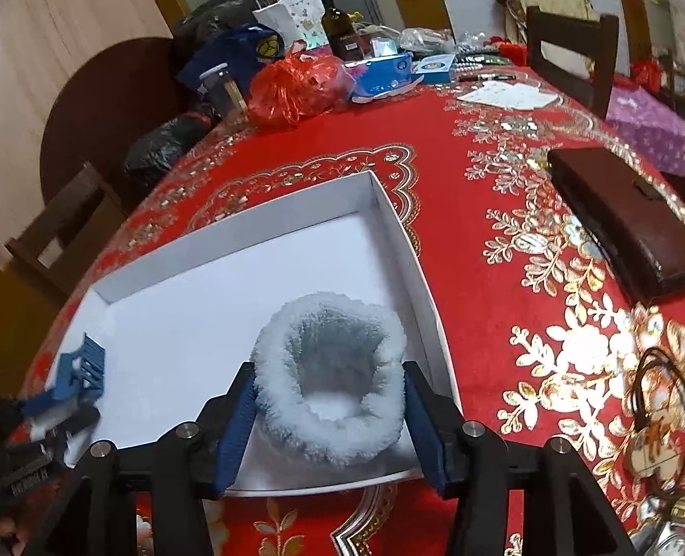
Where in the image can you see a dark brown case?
[628, 221]

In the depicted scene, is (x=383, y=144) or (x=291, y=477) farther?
(x=383, y=144)

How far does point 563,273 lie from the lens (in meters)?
0.156

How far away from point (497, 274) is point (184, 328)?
227 mm

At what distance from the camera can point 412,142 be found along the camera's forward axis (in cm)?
32.7

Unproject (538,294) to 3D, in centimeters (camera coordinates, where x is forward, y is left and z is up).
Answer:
(15.3, -11.4, -0.8)

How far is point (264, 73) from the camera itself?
0.517 meters

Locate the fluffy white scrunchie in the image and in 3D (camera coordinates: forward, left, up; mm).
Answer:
[329,376], at (155, 6, -51)

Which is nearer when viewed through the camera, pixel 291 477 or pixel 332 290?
pixel 291 477

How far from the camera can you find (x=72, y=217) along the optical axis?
67.6 cm

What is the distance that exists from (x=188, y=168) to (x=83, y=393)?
1.759 feet

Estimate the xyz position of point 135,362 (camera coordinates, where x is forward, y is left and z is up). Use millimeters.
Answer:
(209, 172, -70)

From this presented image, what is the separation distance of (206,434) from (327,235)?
0.188 m

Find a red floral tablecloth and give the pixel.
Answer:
(497, 187)

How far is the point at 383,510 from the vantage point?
0.104 metres

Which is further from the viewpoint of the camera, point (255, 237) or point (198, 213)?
point (198, 213)

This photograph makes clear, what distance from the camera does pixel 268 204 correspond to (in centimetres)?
24.1

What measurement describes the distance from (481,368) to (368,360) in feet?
0.188

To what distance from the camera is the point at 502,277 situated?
0.169m

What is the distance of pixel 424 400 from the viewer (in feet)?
0.300
